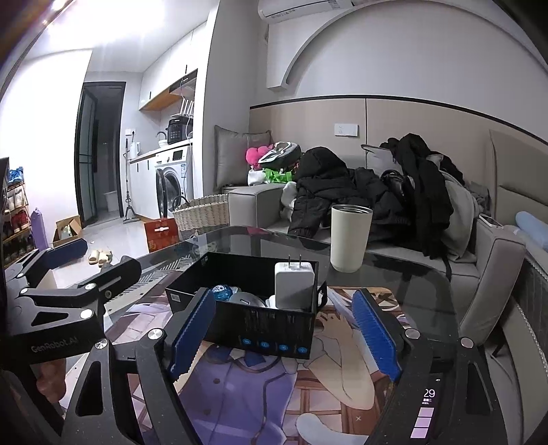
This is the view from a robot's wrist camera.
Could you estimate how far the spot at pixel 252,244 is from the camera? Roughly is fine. The camera is 59 centimetres from the spot at pixel 252,244.
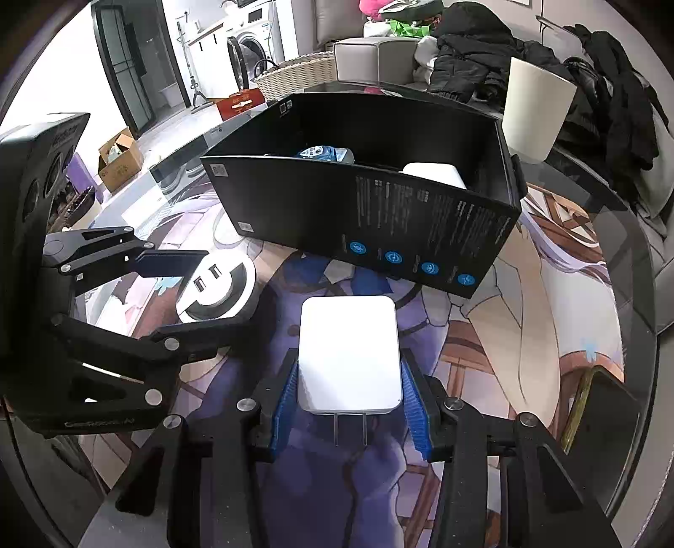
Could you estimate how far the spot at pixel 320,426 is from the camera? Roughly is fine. The camera is 11 centimetres from the spot at pixel 320,426.
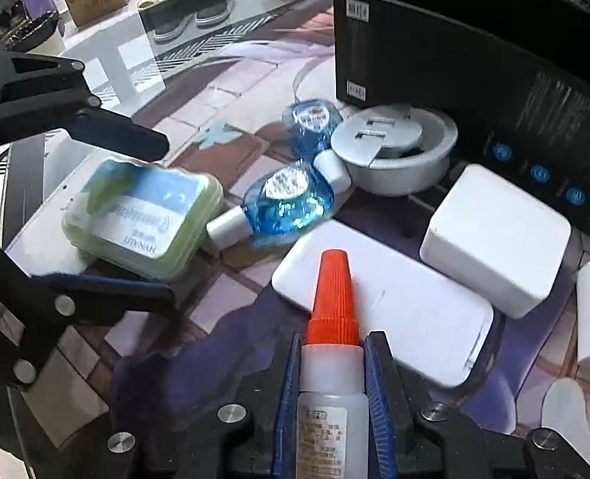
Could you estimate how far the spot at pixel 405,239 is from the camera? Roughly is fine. The camera is 15 centimetres from the spot at pixel 405,239.
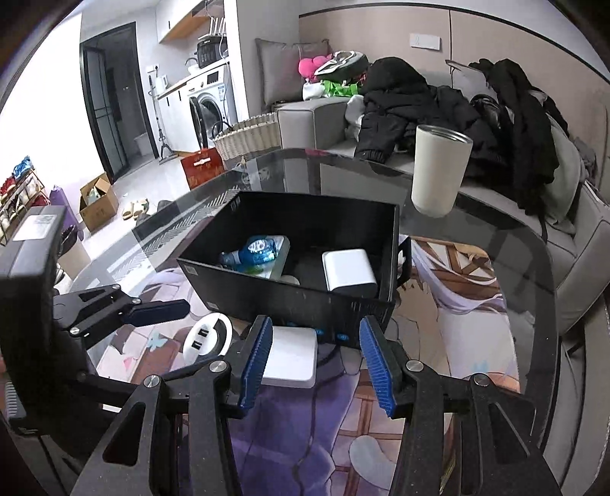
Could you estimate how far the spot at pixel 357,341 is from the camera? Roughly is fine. The camera is 18 centimetres from the spot at pixel 357,341.
